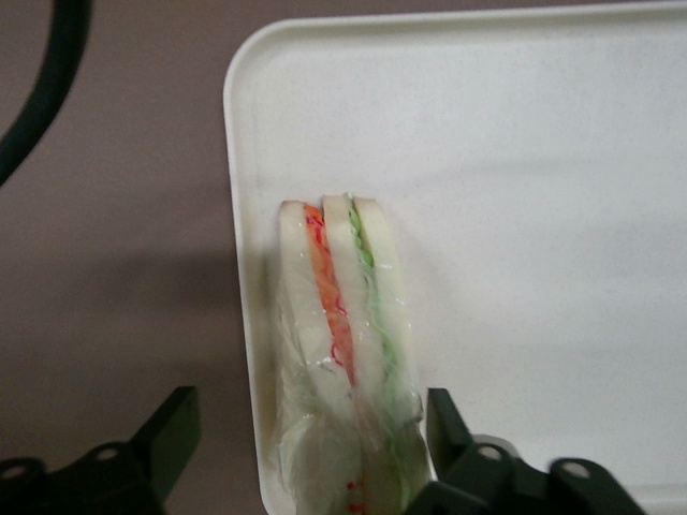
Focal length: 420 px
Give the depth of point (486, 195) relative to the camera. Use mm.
206
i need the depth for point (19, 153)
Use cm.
20.5
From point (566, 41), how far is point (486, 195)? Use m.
0.079
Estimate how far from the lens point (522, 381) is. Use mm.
223
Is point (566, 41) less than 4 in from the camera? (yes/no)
No
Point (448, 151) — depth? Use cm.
20.3
